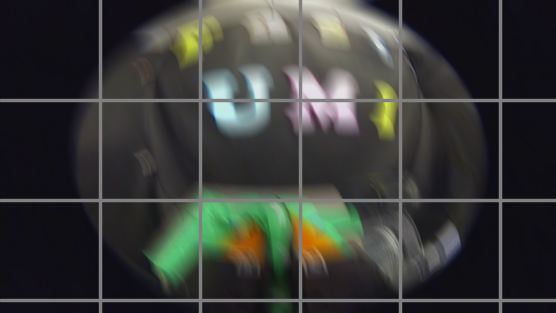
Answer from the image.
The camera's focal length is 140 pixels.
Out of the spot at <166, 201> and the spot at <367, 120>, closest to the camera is the spot at <367, 120>.
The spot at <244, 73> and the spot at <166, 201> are 111 centimeters apart.
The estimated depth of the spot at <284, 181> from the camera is 83 centimeters.
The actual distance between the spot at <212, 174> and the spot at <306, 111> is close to 68 centimeters.
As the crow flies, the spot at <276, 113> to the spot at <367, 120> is 51 centimeters.
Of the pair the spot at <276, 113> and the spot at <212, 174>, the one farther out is the spot at <212, 174>.
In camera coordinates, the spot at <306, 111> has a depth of 65 centimeters.
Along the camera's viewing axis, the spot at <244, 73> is 55 centimeters out.
